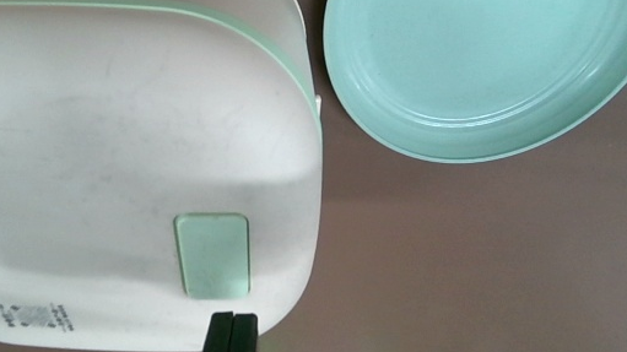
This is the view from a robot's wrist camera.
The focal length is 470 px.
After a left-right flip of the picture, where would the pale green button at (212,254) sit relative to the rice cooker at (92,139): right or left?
left
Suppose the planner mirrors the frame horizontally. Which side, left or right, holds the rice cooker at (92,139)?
right
